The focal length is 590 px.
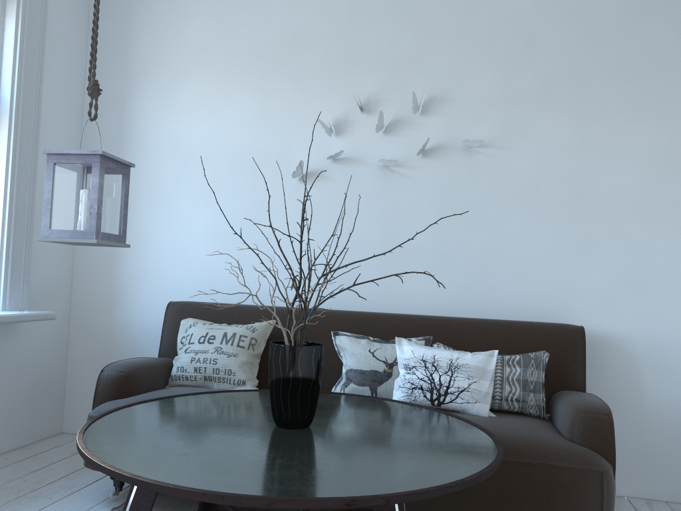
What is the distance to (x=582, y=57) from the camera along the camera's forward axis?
3.01m

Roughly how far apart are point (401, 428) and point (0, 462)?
7.14 ft

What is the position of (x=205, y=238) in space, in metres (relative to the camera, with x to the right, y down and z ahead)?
(-0.78, -0.16, 3.40)

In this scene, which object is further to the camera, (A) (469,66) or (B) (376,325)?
(A) (469,66)

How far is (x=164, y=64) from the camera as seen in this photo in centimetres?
350

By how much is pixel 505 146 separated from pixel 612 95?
573mm

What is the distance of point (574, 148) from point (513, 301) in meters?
0.84

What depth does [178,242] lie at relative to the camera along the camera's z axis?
3432 mm

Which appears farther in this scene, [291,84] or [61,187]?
[291,84]

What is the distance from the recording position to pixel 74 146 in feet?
11.6

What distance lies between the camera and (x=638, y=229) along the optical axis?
9.60ft

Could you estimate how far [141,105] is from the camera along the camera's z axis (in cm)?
352

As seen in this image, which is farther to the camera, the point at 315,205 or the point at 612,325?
the point at 315,205

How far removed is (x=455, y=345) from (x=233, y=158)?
1.63 meters

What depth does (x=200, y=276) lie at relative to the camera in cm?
340

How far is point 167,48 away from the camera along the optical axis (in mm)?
3499

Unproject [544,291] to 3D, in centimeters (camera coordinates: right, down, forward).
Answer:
(104, 13, 300)

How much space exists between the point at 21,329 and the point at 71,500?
1.11 meters

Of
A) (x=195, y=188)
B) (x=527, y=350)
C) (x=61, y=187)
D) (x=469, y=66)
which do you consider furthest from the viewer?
(x=195, y=188)

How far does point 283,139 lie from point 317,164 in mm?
249

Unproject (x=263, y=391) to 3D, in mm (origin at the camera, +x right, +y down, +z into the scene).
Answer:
(-326, 531, 2502)

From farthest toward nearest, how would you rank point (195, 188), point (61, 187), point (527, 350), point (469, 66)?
point (195, 188), point (469, 66), point (527, 350), point (61, 187)

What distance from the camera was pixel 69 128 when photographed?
3.49 meters
